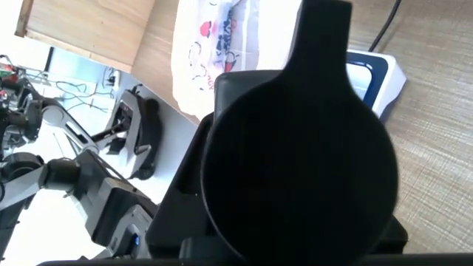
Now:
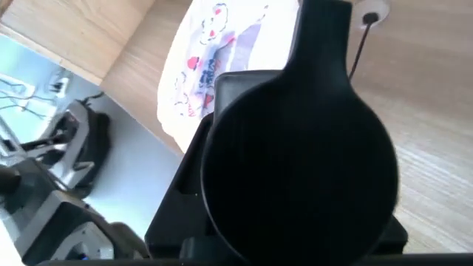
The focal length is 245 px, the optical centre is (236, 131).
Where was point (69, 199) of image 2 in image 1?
[119, 184]
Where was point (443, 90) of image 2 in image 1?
out of view
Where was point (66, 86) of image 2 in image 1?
[118, 78]
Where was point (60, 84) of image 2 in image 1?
[113, 78]
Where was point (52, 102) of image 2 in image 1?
[111, 95]
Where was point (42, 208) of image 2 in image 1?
[98, 195]
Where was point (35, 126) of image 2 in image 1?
[101, 119]
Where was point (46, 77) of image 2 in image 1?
[102, 74]
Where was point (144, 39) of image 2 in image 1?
[161, 15]
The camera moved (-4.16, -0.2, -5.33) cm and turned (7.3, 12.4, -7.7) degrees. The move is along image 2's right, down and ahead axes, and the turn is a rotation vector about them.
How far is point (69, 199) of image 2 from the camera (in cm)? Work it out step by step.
In image 1: (119, 184)
Lens distortion: small
Without the rotation = (119, 184) rotated by (-7.3, -12.4, 7.7) degrees = (29, 205)
Parallax in x = 29 - 69 = -40 px
Pixels from centre = 29 - 236 = -207 px
Depth = (focal length * move right - pixels from centre * move ahead) / parallax = (245 * (-4.16) - (-207) * (-5.33)) / (-40) = (-1019.2 - 1103.31) / (-40) = -2122.51 / (-40) = 53.1 cm
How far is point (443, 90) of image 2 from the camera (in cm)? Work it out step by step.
In image 1: out of view, so can't triangulate
Depth by eye: about 32.4 cm
